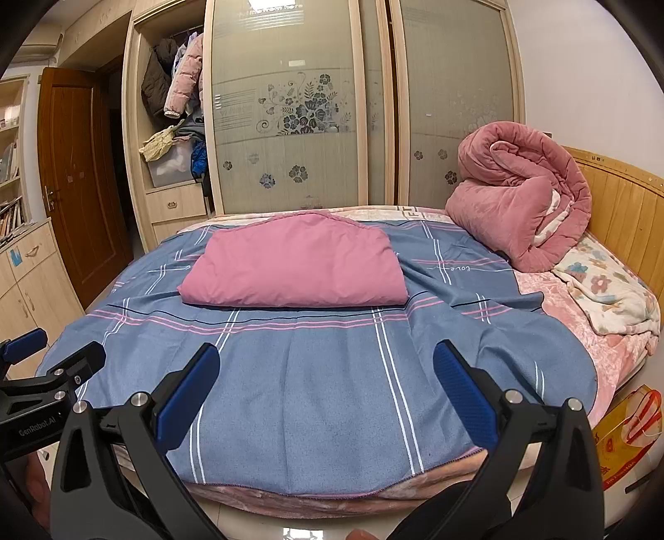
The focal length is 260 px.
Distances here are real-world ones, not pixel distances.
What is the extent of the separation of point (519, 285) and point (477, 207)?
37.6 cm

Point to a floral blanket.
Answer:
[606, 291]

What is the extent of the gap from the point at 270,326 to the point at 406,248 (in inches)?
20.02

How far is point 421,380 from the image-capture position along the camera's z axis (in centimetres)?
36.6

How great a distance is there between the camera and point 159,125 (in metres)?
1.185

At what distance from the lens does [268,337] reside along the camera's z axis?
474 millimetres

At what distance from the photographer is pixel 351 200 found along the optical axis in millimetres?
1302

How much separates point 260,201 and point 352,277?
91.6 cm

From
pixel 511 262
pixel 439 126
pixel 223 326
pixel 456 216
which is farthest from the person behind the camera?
pixel 439 126

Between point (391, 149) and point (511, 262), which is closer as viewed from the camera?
point (511, 262)

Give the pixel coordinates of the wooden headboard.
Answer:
(623, 208)

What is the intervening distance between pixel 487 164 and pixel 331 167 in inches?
29.48

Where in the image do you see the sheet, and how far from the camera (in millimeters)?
(324, 374), 396 millimeters

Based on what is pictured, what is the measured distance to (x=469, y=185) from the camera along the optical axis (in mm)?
949

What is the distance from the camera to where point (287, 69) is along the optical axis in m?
0.958

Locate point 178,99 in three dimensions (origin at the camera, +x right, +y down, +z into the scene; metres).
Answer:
(-0.810, -0.926, 0.965)

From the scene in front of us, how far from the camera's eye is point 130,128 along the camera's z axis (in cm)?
100.0

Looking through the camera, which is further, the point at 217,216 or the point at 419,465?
the point at 217,216

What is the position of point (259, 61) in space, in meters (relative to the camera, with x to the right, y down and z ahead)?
(-0.345, -1.043, 0.921)

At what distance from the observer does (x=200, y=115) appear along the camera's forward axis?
1.133 meters
